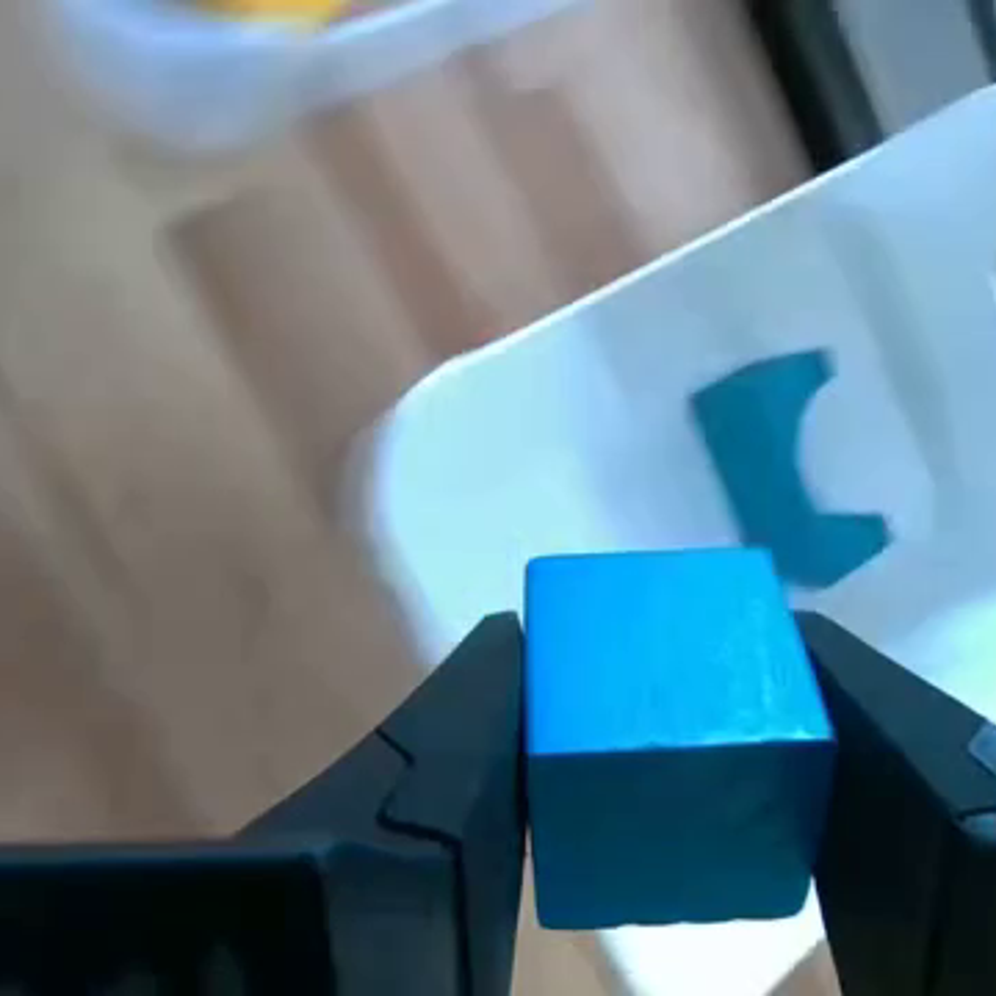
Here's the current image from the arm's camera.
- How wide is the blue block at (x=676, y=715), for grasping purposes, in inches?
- Around 1 inch
